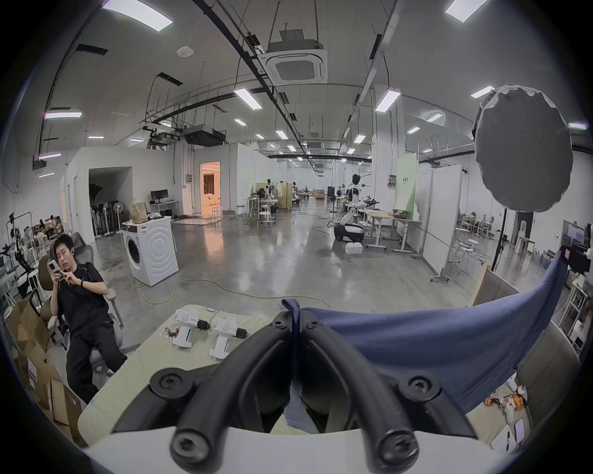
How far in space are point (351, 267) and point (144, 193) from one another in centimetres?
708.7

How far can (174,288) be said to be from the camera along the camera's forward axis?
1865 mm

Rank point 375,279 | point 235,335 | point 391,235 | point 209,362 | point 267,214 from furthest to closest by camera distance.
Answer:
point 267,214
point 391,235
point 375,279
point 235,335
point 209,362

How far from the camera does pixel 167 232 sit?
1.995 m

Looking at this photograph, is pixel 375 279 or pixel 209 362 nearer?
pixel 209 362

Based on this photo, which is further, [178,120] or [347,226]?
[178,120]

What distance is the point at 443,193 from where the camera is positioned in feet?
7.205

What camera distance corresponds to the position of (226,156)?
20.320ft

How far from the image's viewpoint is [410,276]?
2362 mm

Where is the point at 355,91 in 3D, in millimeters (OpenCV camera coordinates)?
(2021, -5008, 4397)

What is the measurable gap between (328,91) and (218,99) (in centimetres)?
372.6

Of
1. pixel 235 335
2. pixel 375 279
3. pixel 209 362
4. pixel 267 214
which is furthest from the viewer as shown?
pixel 267 214

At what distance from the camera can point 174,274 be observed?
7.172 ft

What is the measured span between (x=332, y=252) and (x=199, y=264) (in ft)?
7.967

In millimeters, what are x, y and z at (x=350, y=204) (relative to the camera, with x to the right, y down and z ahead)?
(1224, -769, 3843)

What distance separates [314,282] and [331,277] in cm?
28.8

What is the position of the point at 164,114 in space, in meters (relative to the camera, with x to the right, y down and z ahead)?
(-4.819, -4.502, 4.088)

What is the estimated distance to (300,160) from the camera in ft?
22.275

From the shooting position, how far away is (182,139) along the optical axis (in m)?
5.408

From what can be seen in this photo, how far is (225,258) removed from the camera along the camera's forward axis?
2.911 metres

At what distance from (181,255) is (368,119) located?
282.89 inches

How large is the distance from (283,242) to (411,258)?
9.170 ft

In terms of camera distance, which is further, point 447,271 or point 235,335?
point 447,271
